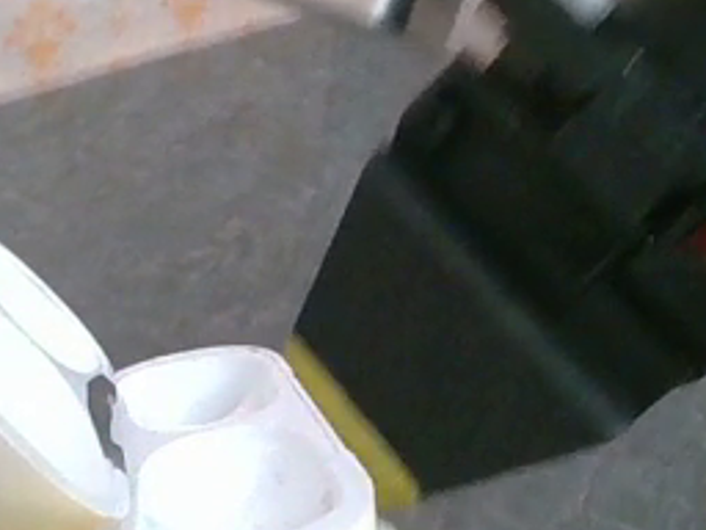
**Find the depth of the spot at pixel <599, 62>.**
~15.8 cm

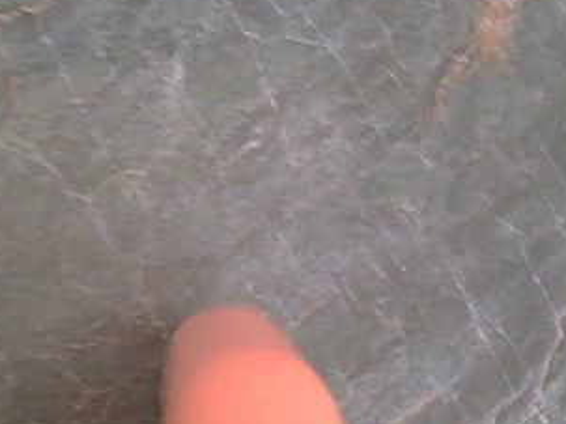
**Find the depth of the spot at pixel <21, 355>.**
~12.0 cm

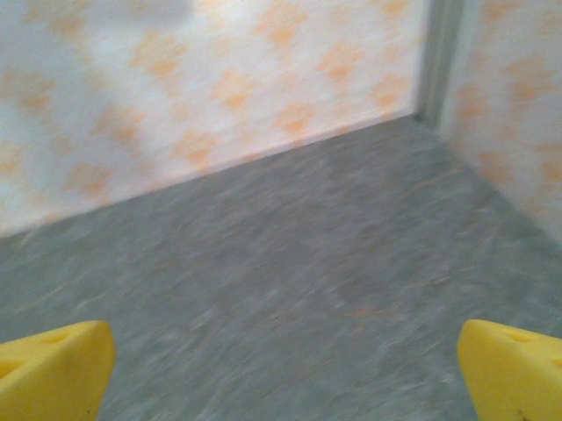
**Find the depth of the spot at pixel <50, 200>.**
~44.9 cm

